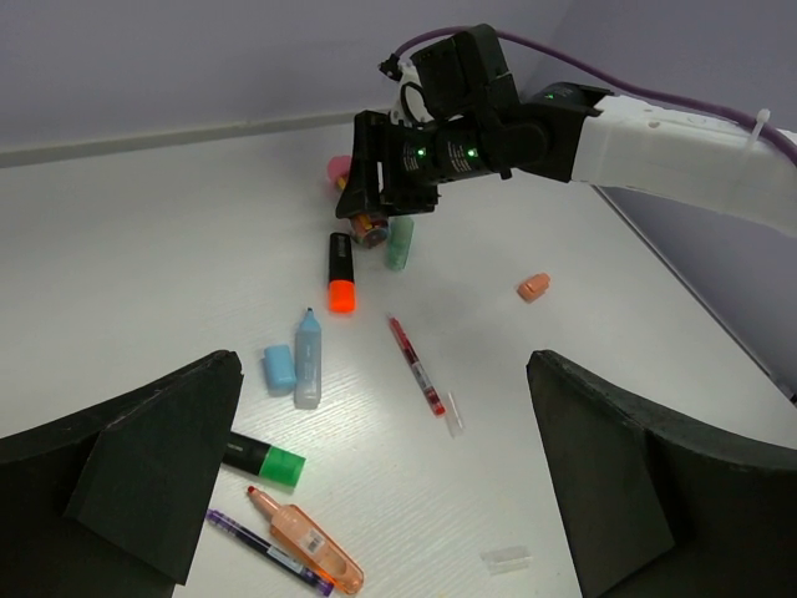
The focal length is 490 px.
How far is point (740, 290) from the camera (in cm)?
73.3
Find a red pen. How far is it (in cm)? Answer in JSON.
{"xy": [419, 373], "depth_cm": 49.8}
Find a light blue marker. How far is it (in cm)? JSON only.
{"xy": [308, 335], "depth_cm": 47.5}
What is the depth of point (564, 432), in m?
0.120
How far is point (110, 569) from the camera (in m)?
0.085
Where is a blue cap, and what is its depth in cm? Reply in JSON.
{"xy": [280, 373], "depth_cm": 43.9}
